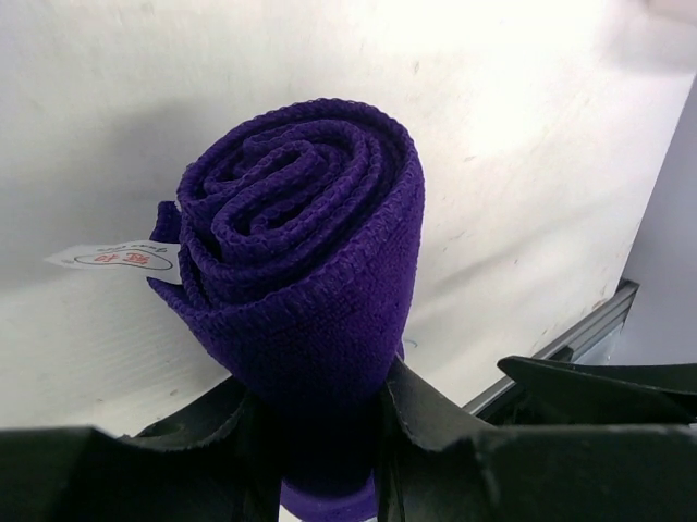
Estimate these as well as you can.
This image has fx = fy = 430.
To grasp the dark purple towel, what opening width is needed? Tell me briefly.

Around 5.3 cm across.

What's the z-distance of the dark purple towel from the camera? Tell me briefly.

8.0 cm.

